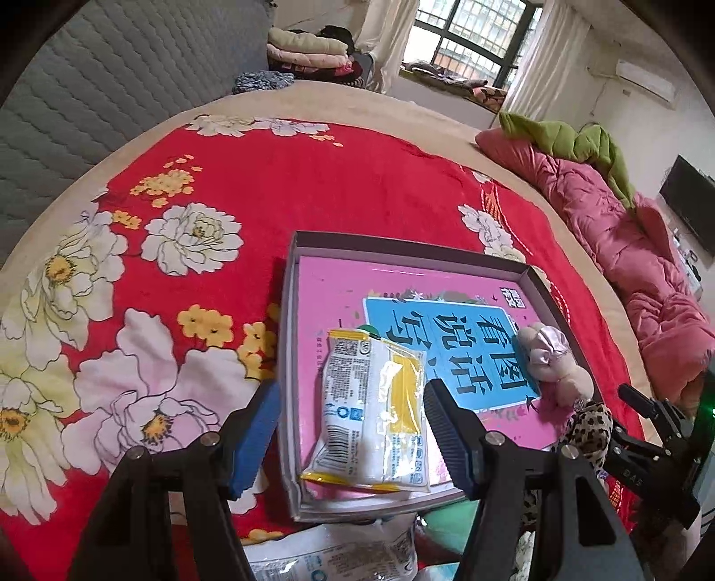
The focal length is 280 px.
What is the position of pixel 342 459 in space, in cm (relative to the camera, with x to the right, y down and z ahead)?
(-0.7, 8.2, 13.8)

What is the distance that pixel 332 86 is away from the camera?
1.095 m

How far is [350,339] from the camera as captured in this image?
0.199 meters

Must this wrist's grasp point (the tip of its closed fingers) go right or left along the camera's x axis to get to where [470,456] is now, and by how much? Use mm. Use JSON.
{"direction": "right", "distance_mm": 36}

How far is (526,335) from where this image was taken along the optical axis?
241 mm

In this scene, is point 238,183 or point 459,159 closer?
point 238,183

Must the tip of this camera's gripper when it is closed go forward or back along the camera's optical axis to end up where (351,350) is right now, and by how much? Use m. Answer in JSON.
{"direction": "forward", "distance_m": 0.061}

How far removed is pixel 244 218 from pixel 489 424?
0.304 metres

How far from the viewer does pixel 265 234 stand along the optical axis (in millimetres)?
258

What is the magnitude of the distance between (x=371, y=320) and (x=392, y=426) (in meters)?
0.097

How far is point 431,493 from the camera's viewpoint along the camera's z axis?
13.8 centimetres

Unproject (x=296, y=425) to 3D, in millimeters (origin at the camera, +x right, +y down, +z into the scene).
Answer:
(-36, 69, 158)

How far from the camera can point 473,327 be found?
0.830ft

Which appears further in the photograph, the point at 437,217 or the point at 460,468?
the point at 437,217

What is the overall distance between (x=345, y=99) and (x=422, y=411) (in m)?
1.143

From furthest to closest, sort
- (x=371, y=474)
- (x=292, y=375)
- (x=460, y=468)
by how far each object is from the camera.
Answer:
(x=292, y=375) > (x=371, y=474) > (x=460, y=468)

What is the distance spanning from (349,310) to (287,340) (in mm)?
65

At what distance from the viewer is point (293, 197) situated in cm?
30.9

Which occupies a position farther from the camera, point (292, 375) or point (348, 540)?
point (292, 375)

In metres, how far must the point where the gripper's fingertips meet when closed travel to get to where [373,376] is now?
0.051

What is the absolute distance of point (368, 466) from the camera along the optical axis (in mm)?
139

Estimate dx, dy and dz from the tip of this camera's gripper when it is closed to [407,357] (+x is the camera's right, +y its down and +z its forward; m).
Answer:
(0.038, -0.002, 0.065)

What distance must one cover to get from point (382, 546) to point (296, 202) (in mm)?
331

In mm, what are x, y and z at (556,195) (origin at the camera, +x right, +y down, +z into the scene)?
(705, -409, 704)

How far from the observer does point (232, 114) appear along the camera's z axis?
51.1 cm

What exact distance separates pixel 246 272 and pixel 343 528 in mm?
203

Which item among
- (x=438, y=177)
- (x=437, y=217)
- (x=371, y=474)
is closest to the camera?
(x=371, y=474)
